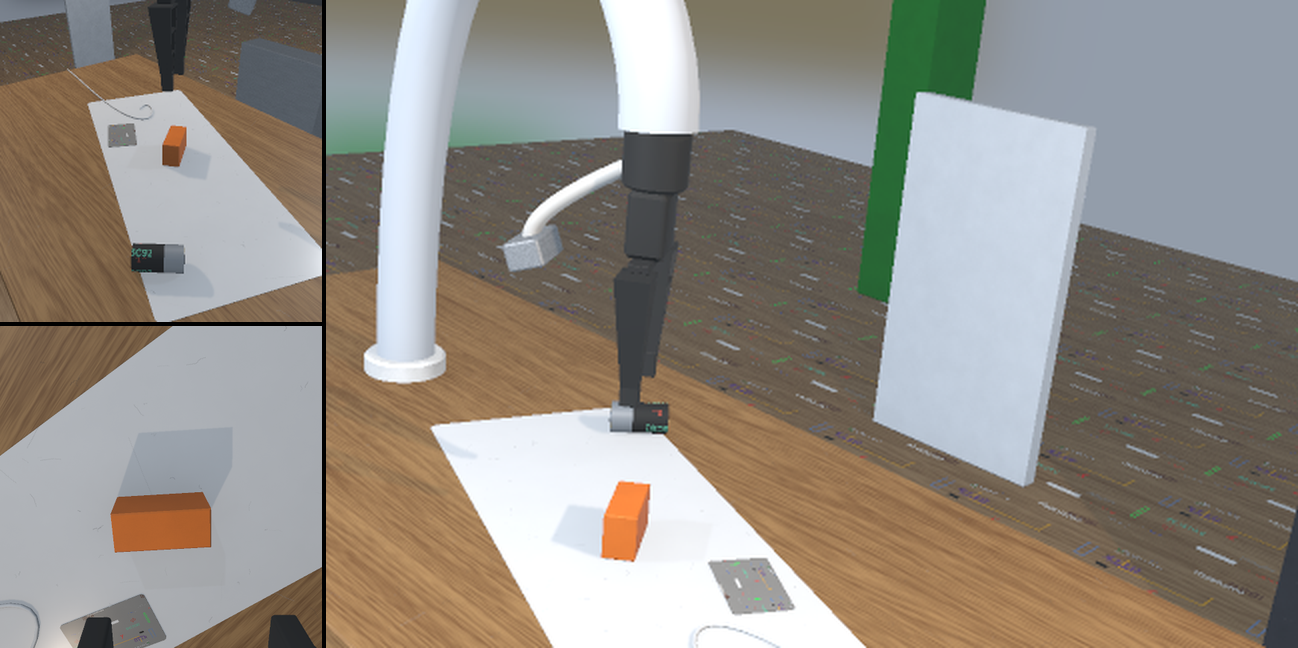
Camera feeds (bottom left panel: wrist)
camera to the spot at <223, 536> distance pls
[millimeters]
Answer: 268 mm
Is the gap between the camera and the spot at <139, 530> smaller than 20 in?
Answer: Yes
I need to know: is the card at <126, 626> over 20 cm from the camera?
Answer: Yes
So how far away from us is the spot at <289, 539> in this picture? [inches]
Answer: 10.6 in
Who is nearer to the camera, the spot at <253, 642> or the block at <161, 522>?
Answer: The block at <161, 522>
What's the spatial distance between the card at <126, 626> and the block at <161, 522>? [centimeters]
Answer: 13.0 cm
